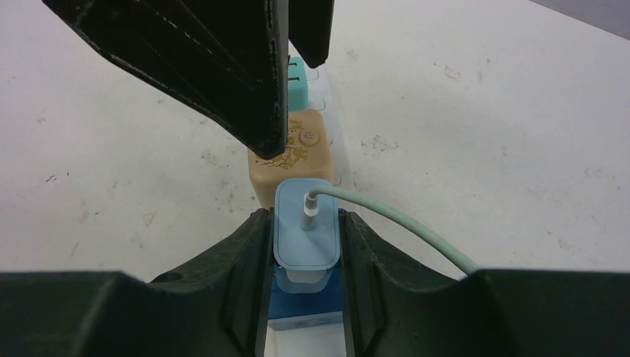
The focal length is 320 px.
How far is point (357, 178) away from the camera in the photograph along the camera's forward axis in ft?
1.02

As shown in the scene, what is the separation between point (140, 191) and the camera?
303 mm

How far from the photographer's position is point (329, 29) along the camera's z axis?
0.19 metres

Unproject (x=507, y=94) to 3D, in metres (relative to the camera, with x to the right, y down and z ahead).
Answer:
(0.224, -0.096, 0.367)

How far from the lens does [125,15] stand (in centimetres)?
9.7

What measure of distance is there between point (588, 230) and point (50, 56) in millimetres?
616

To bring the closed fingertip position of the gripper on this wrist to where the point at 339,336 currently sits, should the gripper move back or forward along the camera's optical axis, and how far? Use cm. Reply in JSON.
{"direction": "forward", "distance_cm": 9.2}

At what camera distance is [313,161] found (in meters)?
0.21

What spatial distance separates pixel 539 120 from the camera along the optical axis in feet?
1.14

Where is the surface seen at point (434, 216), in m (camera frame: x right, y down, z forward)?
(0.110, 0.034, 0.291)

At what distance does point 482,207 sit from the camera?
0.971ft

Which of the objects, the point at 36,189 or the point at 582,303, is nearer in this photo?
the point at 582,303

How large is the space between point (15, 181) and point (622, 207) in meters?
0.58

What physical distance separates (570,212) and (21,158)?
0.53 m

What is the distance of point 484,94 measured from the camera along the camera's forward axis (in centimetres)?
36.6

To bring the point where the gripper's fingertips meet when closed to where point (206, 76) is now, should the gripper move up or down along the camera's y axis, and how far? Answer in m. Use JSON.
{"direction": "up", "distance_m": 0.053}

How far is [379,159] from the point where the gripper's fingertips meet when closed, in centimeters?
18.9

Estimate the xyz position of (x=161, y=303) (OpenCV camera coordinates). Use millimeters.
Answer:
(-21, 17, 43)

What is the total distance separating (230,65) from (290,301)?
12.2 cm

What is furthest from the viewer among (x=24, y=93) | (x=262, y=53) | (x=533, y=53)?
(x=533, y=53)

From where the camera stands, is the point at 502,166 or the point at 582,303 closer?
the point at 582,303

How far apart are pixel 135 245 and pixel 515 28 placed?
1.700ft

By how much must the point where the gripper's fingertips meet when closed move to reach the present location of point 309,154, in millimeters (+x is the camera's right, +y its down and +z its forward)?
(1, -34, 67)

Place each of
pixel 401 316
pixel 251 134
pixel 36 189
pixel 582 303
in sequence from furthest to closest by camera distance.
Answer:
pixel 36 189, pixel 251 134, pixel 401 316, pixel 582 303

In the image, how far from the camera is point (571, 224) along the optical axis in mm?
288

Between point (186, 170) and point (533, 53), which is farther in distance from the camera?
point (533, 53)

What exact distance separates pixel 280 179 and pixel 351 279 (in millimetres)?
111
